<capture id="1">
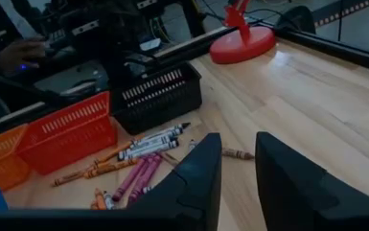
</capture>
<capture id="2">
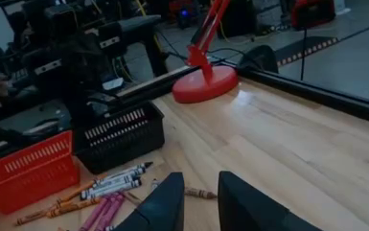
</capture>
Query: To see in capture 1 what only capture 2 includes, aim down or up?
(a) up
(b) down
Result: a
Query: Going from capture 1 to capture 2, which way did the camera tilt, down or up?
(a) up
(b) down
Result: a
